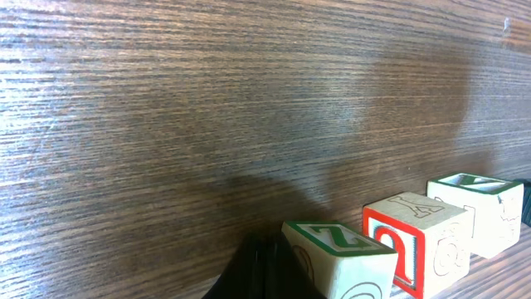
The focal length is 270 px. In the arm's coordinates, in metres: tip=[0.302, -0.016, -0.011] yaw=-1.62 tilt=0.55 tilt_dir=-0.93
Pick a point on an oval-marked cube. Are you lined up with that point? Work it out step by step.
Oval-marked cube: pixel (489, 196)
Spot straight below the gripper: (258, 239)
Error right in the picture ≈ 0.100 m
Error up in the picture ≈ 0.011 m
Picture right, in the arm's axes = (cos(yaw), sin(yaw)) = (cos(-1.62), sin(-1.62)) = (-0.049, -0.999)
Picture up, in the arm's axes = (-sin(yaw), cos(yaw)) = (0.999, -0.049)
Move = error right × picture right + error up × picture up = 0.100 × (-0.049, -0.999) + 0.011 × (0.999, -0.049) = (0.006, -0.100) m
Target = tip + move = (0.302, -0.016) + (0.006, -0.100) = (0.308, -0.116) m
Distance to move = √(0.006² + (-0.100)²) = 0.100 m
Lined up (within 0.02 m)? 0.100 ≥ 0.02, so no
